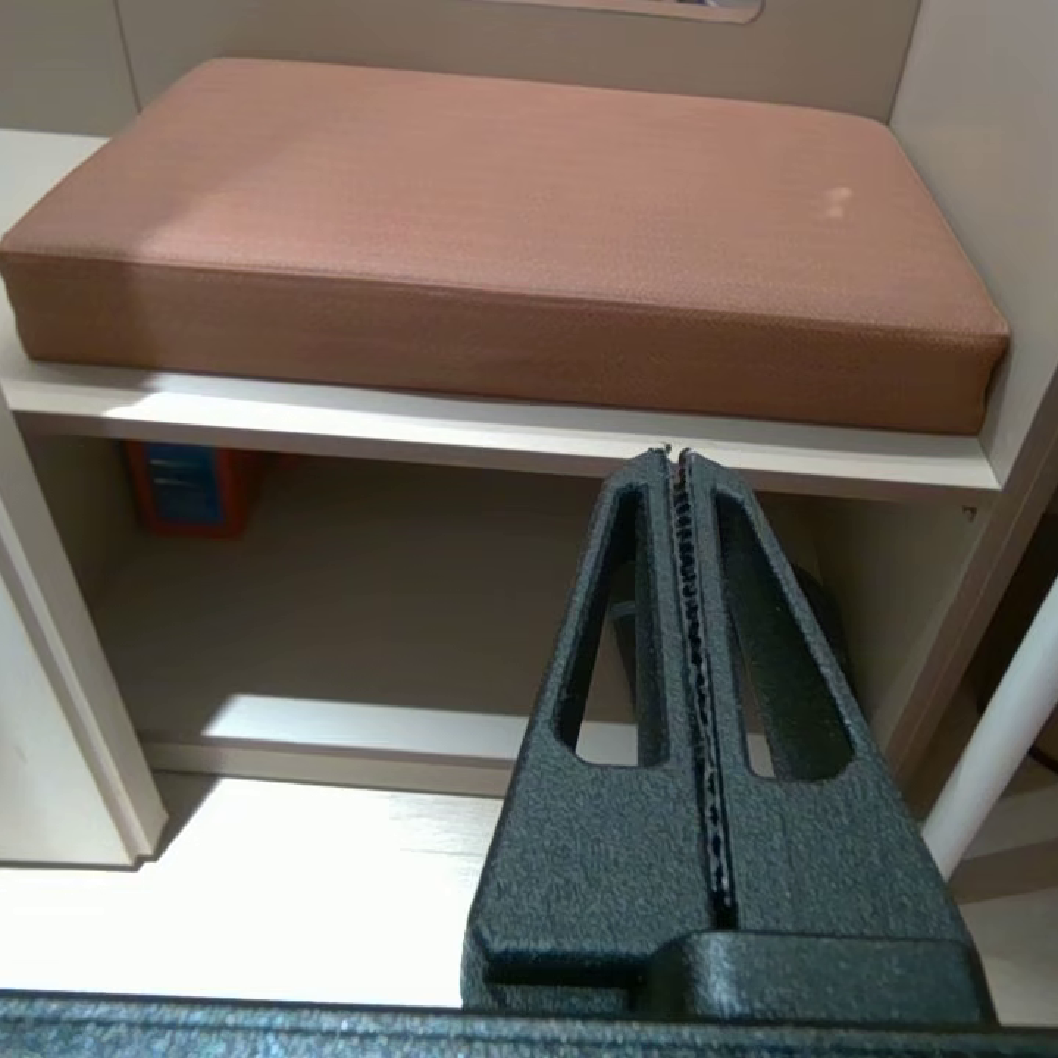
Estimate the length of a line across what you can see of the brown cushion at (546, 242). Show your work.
Real span ~ 67.3 cm
Opposite edges: (42, 201), (976, 277)
Span in pixels = sqrt((976 - 42)**2 + (277 - 201)**2) = 937 px
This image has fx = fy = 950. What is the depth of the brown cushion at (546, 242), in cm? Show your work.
Distance from the camera = focal length * real span / span in pixels = 950 * 67.3 / 937 = 68.2 cm
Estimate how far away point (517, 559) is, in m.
1.078
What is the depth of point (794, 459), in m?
0.658
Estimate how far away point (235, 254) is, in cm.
63.2
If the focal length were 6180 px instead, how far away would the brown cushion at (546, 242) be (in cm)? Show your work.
Distance from the camera = focal length * real span / span in pixels = 6180 * 67.3 / 937 = 443.9 cm
